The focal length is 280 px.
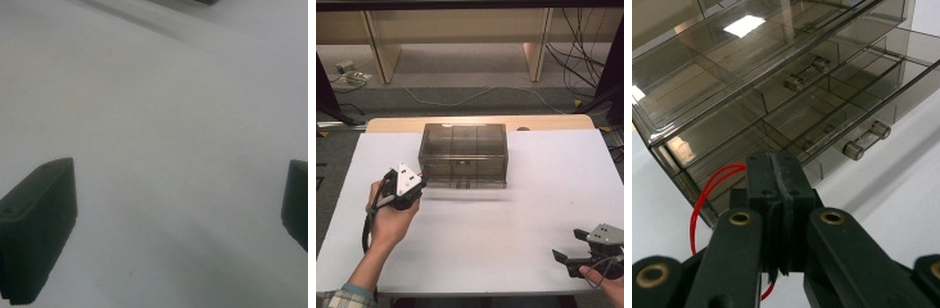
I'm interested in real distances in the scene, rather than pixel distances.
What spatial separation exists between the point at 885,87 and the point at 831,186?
0.360 feet

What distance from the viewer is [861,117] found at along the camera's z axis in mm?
191

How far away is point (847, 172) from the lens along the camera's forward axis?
0.251 meters

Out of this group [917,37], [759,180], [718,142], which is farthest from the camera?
[917,37]

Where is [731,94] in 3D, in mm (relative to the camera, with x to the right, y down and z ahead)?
(-34, -37, 170)

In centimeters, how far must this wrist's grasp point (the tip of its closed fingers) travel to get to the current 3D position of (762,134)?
12.3

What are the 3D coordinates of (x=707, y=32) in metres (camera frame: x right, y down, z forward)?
(-0.076, -0.116, 0.258)

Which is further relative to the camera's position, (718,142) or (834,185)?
(834,185)

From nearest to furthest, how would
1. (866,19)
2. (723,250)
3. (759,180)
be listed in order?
(723,250)
(759,180)
(866,19)

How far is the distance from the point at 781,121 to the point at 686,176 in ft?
0.315

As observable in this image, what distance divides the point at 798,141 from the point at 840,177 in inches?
1.94

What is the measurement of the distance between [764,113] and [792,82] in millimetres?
29

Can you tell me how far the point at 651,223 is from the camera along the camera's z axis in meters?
0.244

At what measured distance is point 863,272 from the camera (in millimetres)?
56

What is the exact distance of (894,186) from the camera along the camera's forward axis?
23.5cm

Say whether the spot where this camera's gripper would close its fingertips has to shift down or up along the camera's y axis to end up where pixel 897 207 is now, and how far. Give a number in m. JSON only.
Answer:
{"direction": "down", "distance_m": 0.033}

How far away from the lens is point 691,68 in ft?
0.722

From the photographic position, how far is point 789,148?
228mm

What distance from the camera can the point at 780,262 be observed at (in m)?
0.085

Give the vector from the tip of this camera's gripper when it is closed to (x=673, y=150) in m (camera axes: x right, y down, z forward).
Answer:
(-0.063, -0.010, 0.052)

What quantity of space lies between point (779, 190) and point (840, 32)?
16.2 centimetres

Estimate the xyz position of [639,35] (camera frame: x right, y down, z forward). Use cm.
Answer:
(-76.8, -62.5, 136.1)

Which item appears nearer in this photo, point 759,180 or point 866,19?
point 759,180

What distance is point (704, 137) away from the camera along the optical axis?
0.178 m

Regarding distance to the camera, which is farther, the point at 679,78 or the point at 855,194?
the point at 855,194

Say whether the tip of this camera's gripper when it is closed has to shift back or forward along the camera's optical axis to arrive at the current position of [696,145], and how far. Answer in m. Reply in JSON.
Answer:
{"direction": "forward", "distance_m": 0.063}

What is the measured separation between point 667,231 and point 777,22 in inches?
8.62
